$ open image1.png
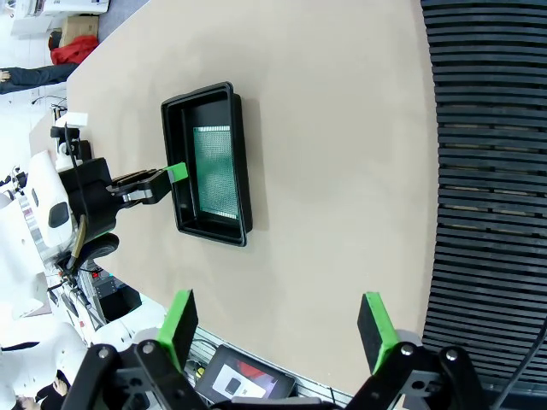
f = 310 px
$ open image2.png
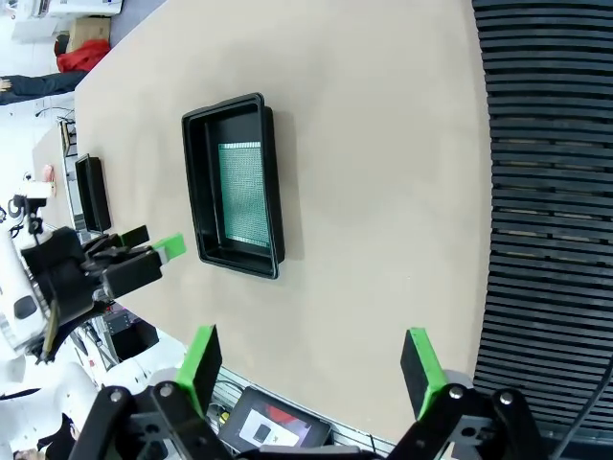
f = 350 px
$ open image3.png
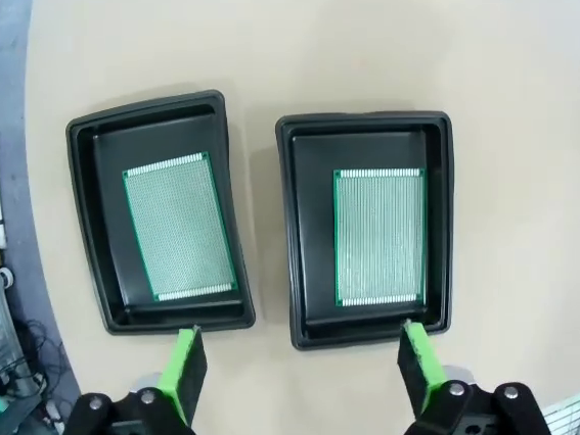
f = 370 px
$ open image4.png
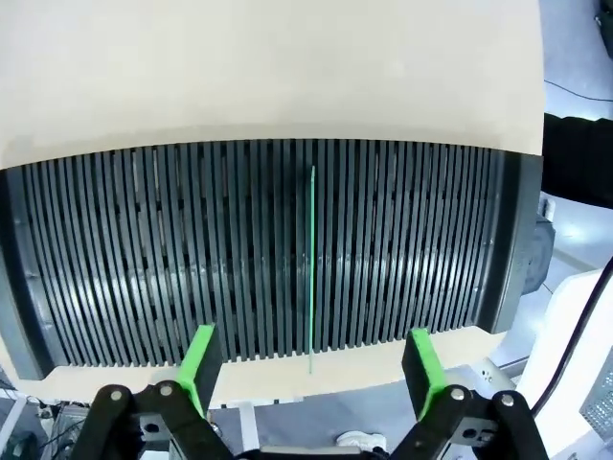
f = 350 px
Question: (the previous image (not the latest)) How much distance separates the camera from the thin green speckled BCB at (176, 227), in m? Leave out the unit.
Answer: 0.302

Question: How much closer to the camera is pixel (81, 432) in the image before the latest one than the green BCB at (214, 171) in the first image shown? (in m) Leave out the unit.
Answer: 0.318

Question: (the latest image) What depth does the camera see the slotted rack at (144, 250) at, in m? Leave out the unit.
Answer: 0.233

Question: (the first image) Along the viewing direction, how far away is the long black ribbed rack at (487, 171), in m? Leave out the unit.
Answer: 0.188

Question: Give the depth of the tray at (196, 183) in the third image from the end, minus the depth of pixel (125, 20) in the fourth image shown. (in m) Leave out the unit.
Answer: 0.213

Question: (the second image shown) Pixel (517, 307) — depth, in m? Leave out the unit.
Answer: 0.218

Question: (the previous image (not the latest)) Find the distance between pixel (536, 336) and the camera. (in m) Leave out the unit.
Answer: 0.332

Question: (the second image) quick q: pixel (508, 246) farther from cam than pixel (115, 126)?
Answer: No

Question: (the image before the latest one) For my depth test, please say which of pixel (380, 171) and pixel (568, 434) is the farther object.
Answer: pixel (568, 434)

